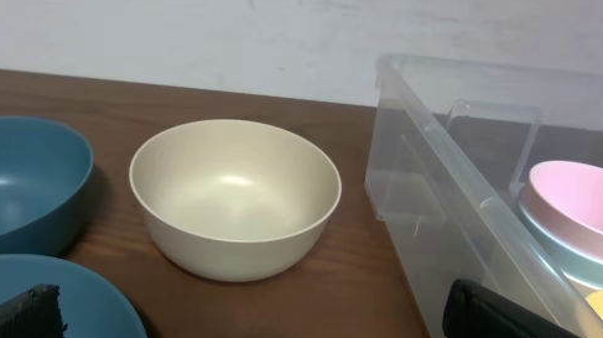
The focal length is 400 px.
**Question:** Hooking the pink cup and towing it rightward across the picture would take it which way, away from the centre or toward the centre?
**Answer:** away from the centre

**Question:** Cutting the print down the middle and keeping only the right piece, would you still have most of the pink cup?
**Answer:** yes

